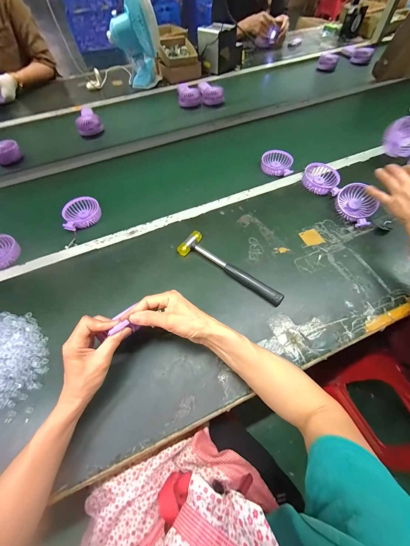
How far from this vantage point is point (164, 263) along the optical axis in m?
0.504

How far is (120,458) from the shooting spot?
33.3cm

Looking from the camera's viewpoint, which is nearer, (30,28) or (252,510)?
(252,510)

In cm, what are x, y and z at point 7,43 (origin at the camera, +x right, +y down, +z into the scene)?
(-83.5, -97.5, 96.4)

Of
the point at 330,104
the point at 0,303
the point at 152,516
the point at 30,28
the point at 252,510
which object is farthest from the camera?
the point at 30,28

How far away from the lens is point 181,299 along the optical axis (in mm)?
346

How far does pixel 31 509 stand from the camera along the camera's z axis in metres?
0.275

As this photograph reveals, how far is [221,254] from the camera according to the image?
511 millimetres

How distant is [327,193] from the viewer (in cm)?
58.5

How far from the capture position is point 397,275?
0.676 metres

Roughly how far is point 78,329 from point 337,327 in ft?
1.436

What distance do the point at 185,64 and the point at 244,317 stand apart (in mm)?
1185

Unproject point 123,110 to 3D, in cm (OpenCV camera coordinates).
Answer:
(-33.7, -67.1, 94.0)

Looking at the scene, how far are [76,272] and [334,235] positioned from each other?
0.587 metres

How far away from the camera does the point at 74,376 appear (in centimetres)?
30.5

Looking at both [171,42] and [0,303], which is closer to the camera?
[0,303]

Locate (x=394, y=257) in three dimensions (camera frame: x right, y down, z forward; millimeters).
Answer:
(575, -48, 690)

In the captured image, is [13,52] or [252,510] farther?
[13,52]

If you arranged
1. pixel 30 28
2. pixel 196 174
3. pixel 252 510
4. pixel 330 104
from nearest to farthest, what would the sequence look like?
pixel 252 510
pixel 196 174
pixel 330 104
pixel 30 28

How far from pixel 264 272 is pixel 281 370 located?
0.209 metres

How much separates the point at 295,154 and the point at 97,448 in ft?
2.911

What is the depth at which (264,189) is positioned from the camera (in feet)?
2.027

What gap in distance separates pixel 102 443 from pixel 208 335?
230 mm
